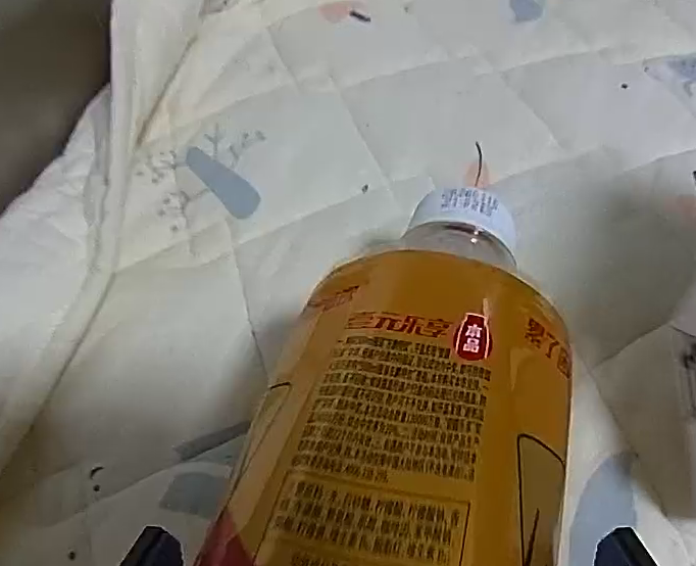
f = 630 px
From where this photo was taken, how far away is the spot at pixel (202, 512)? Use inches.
6.0 inches
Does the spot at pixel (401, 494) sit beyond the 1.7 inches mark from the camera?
yes
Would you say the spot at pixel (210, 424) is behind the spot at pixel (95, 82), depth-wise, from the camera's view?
no
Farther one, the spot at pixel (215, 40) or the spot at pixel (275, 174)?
the spot at pixel (215, 40)
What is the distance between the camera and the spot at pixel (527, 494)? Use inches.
3.8 inches
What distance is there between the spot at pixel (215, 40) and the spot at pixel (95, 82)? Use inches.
2.5 inches
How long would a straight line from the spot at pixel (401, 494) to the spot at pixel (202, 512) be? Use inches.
3.2 inches
